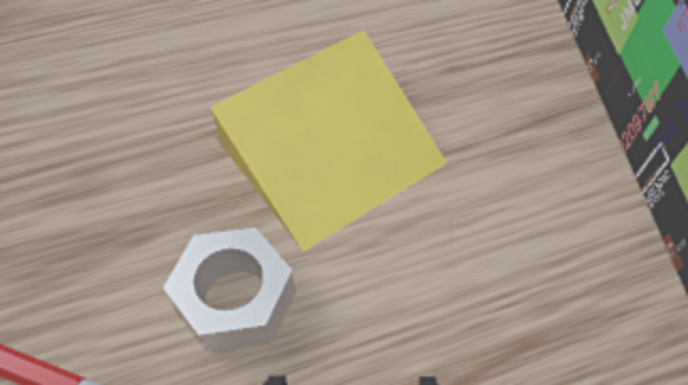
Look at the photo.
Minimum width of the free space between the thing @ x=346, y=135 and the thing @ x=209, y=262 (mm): 13mm
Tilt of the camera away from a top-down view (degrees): 32°
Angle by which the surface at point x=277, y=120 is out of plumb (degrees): 67°
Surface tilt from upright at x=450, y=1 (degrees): 90°
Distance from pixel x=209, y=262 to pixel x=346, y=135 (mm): 78mm
